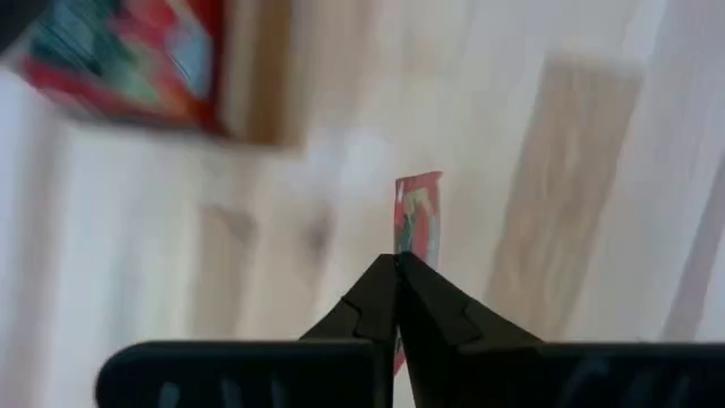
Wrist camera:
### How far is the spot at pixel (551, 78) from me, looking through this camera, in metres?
It's about 0.181 m away.

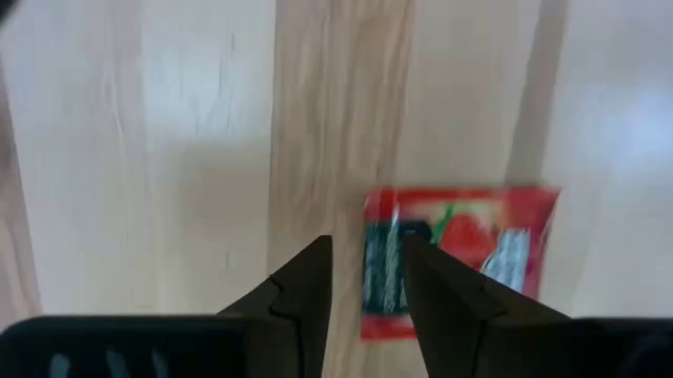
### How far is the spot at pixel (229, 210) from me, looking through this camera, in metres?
It's about 0.128 m away.

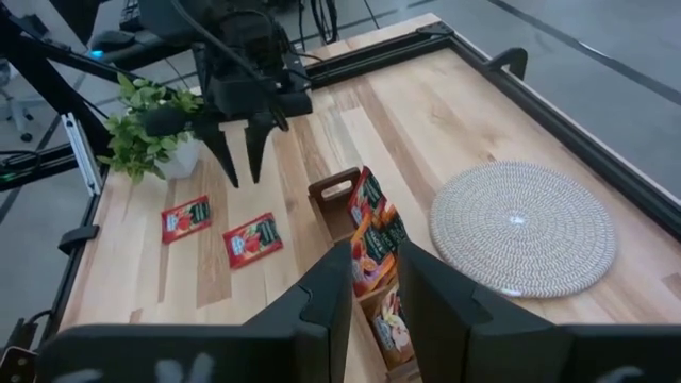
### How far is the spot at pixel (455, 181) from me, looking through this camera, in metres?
It's about 0.470 m away.

